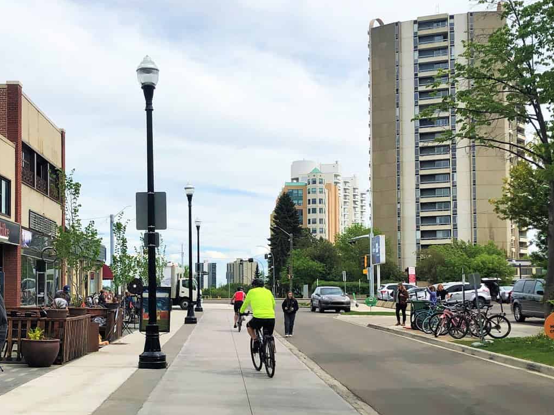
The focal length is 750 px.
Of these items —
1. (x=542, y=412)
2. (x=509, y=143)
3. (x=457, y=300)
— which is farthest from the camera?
(x=457, y=300)

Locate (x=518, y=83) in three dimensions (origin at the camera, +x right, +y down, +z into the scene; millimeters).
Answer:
(7283, -3732, 23901)

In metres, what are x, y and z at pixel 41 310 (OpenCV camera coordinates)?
(-5.88, 2.56, 18.30)

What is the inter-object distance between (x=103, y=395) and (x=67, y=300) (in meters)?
15.4

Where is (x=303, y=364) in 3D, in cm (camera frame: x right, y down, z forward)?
(58, 345, 1641)

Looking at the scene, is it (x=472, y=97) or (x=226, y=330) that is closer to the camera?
(x=472, y=97)

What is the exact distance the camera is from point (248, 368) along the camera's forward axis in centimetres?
1520

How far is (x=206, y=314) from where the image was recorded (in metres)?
47.1

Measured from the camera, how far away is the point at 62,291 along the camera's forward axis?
26.6 meters

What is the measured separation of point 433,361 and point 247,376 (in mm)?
5309

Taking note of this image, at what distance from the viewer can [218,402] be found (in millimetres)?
10420

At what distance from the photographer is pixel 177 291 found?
178ft

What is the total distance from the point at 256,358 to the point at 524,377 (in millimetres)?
5600

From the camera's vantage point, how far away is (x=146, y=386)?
11.9 m

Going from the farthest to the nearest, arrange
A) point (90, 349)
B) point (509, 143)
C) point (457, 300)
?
point (457, 300)
point (509, 143)
point (90, 349)

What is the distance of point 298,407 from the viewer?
33.8 ft

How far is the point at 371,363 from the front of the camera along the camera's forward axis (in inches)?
661

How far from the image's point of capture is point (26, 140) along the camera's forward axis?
33712 millimetres

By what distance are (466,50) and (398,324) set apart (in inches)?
442

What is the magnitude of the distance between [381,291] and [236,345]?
5091 cm

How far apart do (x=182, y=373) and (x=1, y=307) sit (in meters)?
7.55

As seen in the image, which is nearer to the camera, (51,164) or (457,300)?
(51,164)

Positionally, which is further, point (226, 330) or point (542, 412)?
point (226, 330)
